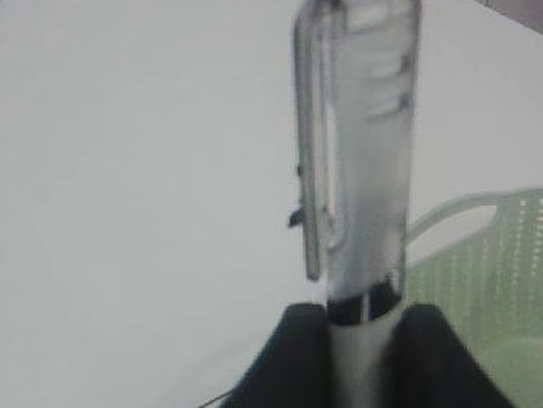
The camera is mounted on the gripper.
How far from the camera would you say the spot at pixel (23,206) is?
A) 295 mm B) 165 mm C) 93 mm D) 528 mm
D
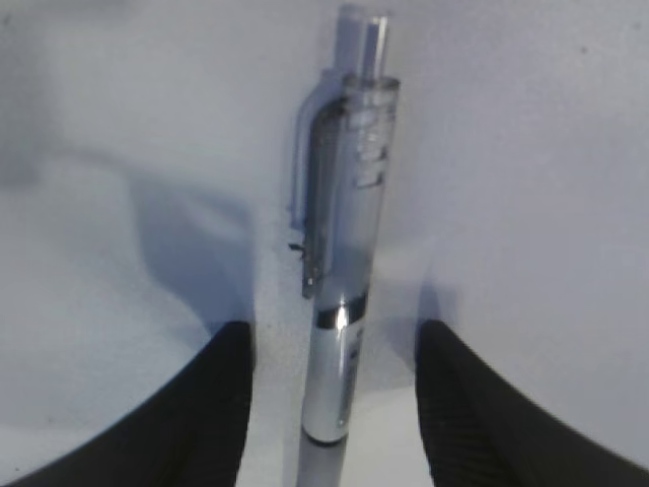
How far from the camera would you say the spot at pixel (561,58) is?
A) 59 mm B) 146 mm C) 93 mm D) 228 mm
C
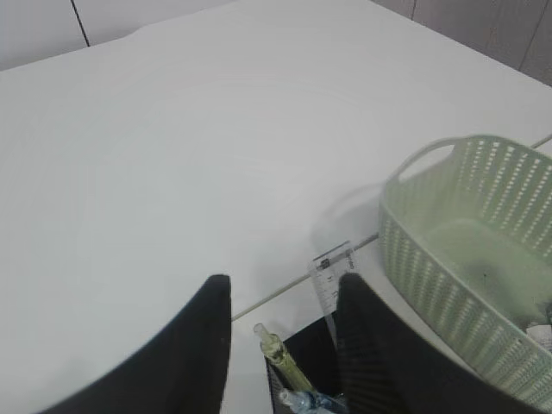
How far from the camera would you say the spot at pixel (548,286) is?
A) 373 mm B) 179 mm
A
